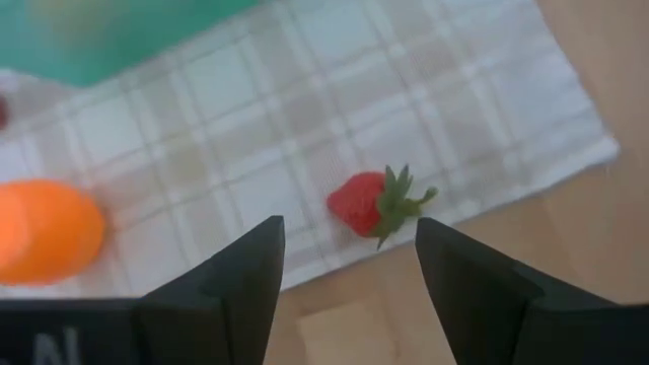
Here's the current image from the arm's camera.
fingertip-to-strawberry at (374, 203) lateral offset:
14 mm right
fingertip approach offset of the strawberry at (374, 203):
46 mm
